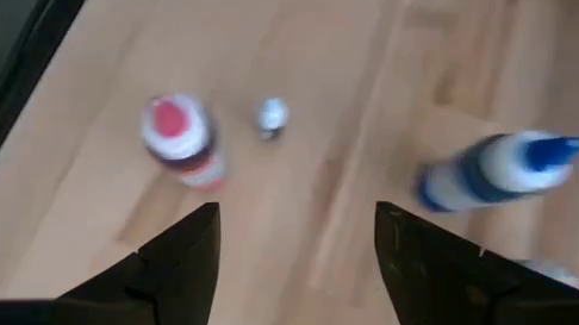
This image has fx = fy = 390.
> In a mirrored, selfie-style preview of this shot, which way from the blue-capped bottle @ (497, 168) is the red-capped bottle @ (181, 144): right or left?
right
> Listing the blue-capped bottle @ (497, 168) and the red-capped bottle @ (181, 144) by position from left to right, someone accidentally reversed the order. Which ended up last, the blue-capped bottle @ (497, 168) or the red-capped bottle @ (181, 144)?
the red-capped bottle
